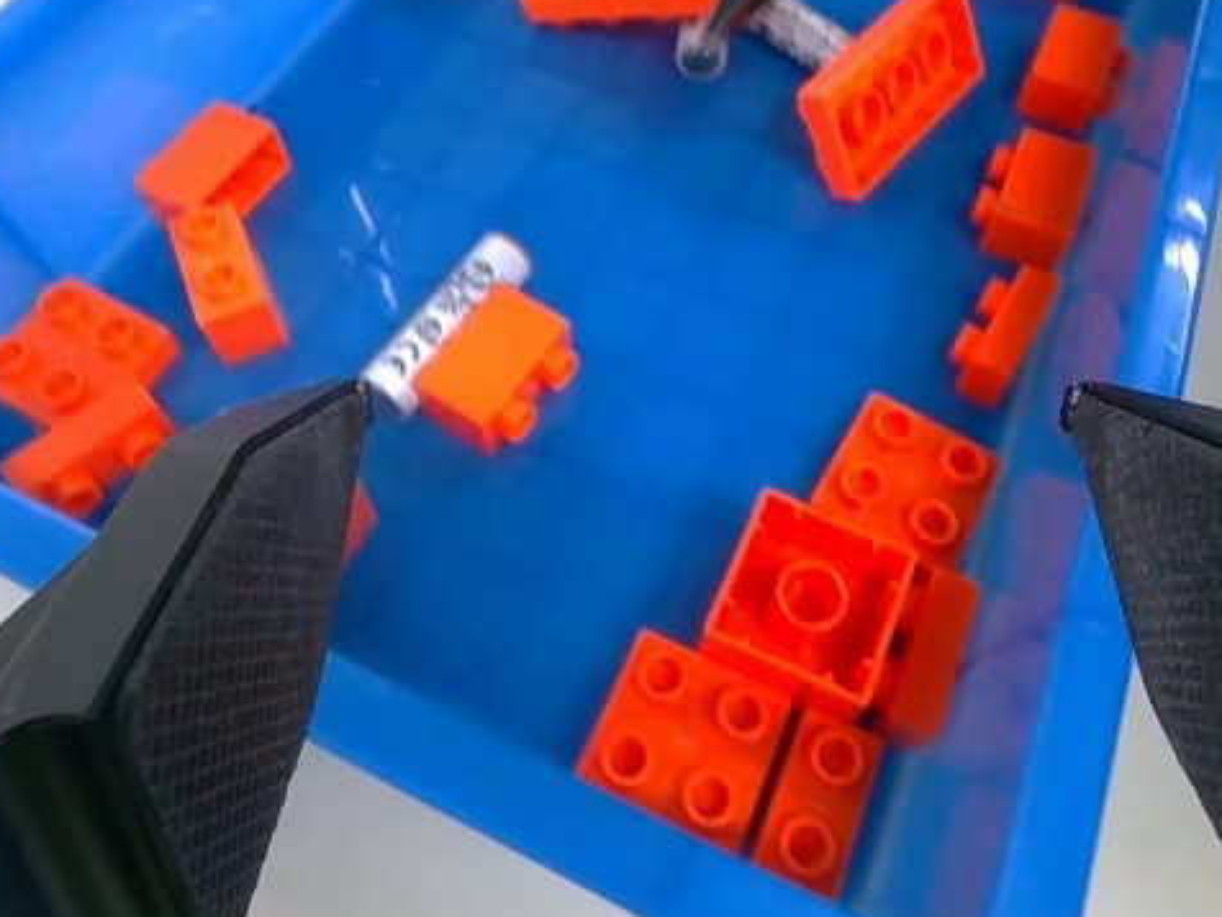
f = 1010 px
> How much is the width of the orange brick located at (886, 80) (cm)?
3.1
